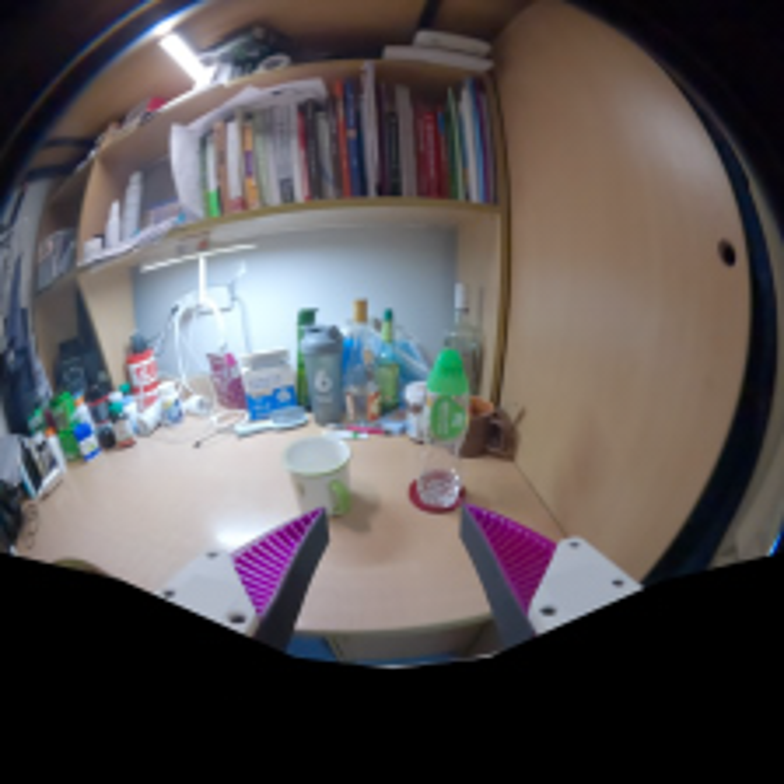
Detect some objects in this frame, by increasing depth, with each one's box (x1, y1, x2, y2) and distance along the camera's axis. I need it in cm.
- clear plastic bottle: [416, 350, 469, 508], 36.9 cm
- white mug: [284, 438, 350, 514], 38.2 cm
- book: [315, 102, 340, 200], 46.1 cm
- white jar: [402, 382, 427, 441], 59.3 cm
- gray shaker bottle: [301, 326, 343, 424], 60.4 cm
- clear plastic bottle: [444, 284, 483, 396], 62.5 cm
- red and white canister: [126, 350, 158, 410], 63.1 cm
- green glass bottle: [374, 308, 399, 413], 68.4 cm

